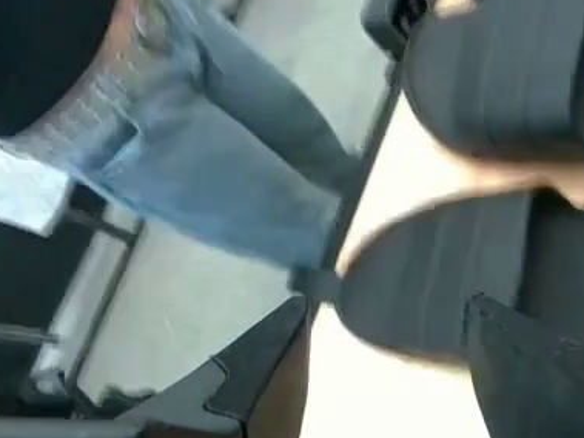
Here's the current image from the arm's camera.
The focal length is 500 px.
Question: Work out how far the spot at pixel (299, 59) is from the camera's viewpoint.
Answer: 175.4 cm

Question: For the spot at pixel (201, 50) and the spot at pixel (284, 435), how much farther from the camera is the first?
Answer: 66.9 cm

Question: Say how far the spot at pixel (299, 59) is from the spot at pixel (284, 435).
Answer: 177.7 cm

